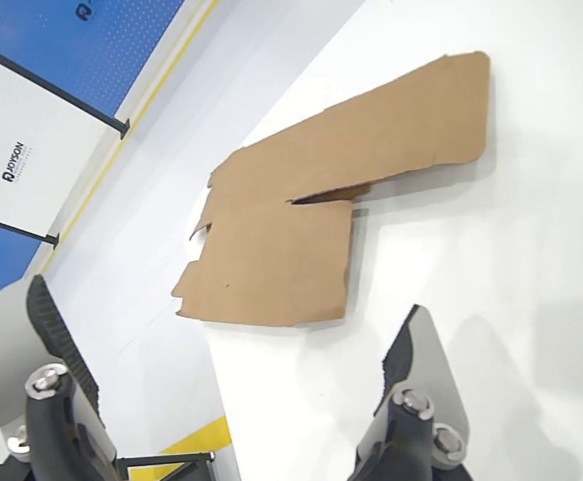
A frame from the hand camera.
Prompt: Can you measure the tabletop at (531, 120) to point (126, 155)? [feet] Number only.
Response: 8

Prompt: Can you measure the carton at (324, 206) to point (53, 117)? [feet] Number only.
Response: 9

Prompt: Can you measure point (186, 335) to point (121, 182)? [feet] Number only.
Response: 5

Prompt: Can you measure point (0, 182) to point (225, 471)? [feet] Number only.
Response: 9

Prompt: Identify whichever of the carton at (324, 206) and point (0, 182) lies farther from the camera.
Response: point (0, 182)

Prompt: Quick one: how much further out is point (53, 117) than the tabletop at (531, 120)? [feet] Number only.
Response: 7

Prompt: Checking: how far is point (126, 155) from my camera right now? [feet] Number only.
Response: 8

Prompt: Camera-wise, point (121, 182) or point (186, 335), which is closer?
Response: point (186, 335)

